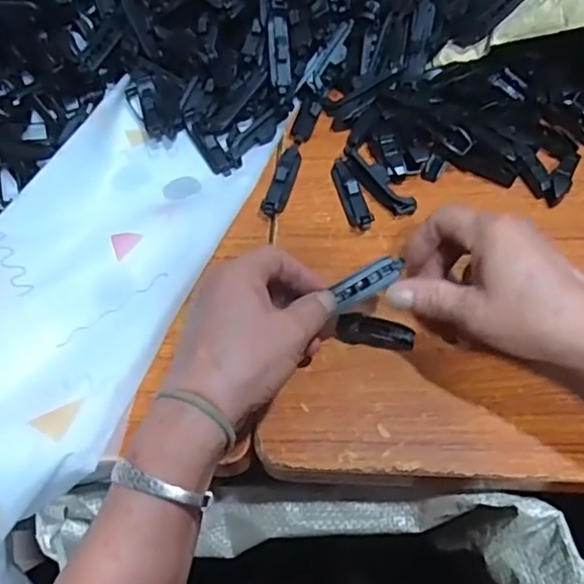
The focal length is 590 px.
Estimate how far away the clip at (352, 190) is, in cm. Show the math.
Edge pixels: (336, 159), (366, 230)
Real size ≈ 6.1 cm
Size in pixels = sqrt((366 - 336)^2 + (230 - 159)^2) = 77 px
Depth = focal length * real size / size in pixels = 590 * 6.1 / 77 = 46.7 cm
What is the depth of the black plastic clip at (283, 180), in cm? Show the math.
Edge pixels: (296, 144), (269, 217)
Real size ≈ 6.3 cm
Size in pixels = sqrt((296 - 269)^2 + (217 - 144)^2) = 78 px
Depth = focal length * real size / size in pixels = 590 * 6.3 / 78 = 47.7 cm
